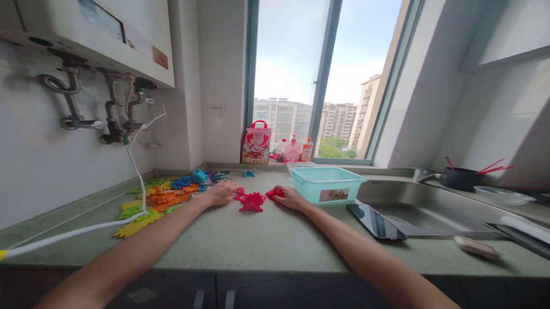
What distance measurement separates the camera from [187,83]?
0.542m

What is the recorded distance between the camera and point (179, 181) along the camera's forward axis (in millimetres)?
556

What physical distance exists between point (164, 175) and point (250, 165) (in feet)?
1.489

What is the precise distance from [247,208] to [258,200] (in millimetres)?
47

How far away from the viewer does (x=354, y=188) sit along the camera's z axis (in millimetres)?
557

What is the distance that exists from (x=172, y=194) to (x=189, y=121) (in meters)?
0.410

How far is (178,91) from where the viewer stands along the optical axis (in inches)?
21.02

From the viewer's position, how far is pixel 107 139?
39.9 centimetres

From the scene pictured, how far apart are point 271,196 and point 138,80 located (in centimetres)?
69.7

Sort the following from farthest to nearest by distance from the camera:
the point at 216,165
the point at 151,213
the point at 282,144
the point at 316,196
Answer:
the point at 282,144
the point at 216,165
the point at 316,196
the point at 151,213

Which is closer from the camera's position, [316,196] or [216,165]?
[316,196]

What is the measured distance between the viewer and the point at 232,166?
33.50 inches

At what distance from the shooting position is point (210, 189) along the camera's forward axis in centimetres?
47.1

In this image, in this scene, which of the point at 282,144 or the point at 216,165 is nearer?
the point at 216,165

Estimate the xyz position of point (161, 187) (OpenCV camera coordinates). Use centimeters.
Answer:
(-45.2, 17.4, 52.1)

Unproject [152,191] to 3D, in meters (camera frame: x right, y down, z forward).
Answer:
(-0.463, 0.183, 0.490)

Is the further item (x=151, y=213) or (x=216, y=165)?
(x=216, y=165)

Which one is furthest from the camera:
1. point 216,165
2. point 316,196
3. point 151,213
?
point 216,165

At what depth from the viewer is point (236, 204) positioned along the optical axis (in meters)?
0.478

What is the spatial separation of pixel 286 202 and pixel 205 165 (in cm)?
59.6

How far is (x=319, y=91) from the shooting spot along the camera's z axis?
0.863 m

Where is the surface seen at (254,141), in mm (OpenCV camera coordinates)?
(-122, -99, 793)

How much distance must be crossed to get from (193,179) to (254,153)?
1.197 feet
